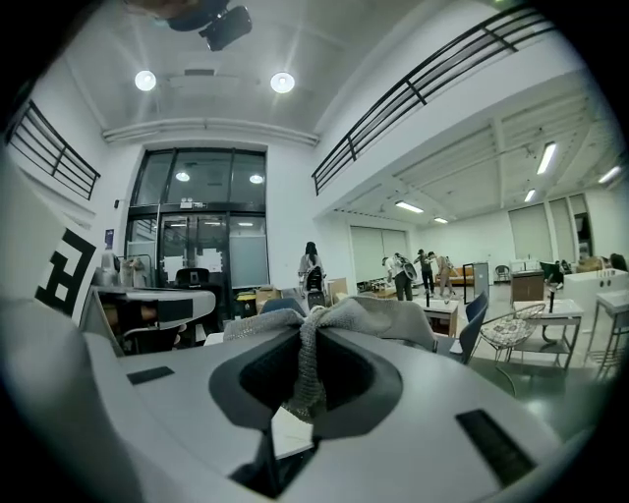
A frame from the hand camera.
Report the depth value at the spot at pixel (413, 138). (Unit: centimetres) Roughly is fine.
Somewhere near 130 cm.
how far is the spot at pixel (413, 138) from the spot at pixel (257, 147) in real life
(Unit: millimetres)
Somewhere around 3759 mm.
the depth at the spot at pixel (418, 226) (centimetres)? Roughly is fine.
Estimated at 514 cm.
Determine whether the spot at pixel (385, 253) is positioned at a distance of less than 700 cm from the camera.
yes
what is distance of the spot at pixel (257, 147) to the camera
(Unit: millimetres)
Its depth is about 3404 mm.
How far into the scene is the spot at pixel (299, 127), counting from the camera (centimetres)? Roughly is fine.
Approximately 329 cm.
